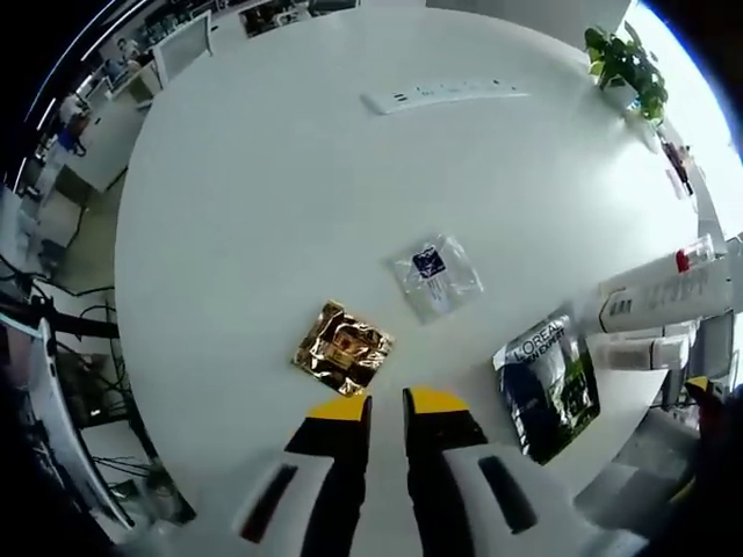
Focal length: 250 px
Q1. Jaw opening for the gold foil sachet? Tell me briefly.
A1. Somewhere near 6.1 centimeters.

